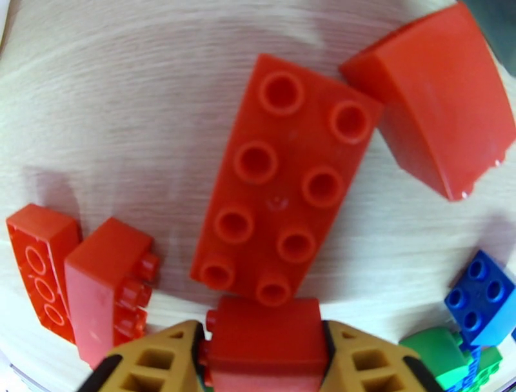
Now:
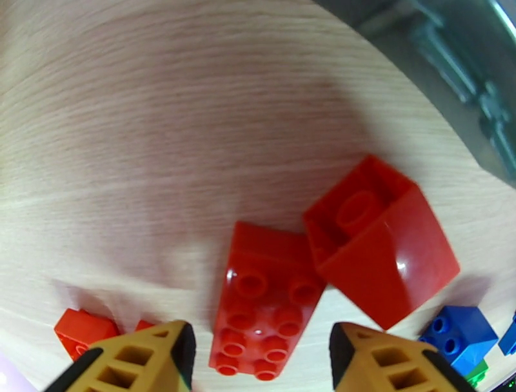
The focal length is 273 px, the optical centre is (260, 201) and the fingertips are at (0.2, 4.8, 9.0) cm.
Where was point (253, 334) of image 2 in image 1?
[268, 203]
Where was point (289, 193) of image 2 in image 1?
[325, 41]
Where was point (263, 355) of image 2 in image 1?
[277, 244]
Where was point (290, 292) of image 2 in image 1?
[332, 115]
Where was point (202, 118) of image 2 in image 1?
out of view
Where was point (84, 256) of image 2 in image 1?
[67, 121]
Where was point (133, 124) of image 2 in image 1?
out of view
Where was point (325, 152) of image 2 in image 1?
[363, 10]
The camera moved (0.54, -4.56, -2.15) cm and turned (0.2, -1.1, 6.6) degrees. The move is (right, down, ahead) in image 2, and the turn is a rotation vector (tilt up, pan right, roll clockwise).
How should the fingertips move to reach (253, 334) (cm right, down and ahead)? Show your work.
Same point in image 1: (268, 203)
Lens distortion: too large to triangulate
Estimated depth: about 8.6 cm
Right of the camera: about -0.2 cm
Down from the camera: about 4.6 cm
Offset = (right, down, depth) - fingertips = (-0.2, 4.6, 8.6) - (0.2, 4.8, 9.0) = (-0.4, -0.2, -0.4) cm
Between the fingers? yes
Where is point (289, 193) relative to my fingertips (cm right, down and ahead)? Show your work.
Same point in image 1: (325, 41)
Lens distortion: too large to triangulate
Estimated depth: about 8.8 cm
Right of the camera = (x - centre x) * depth / focal length = (289 - 260) * 8.8 / 273 = 0.9 cm
Down from the camera = (y - centre y) * depth / focal length = (193 - 201) * 8.8 / 273 = -0.3 cm
Offset = (right, down, depth) - fingertips = (0.9, -0.3, 8.8) - (0.2, 4.8, 9.0) = (0.7, -5.1, -0.2) cm
Between the fingers? no
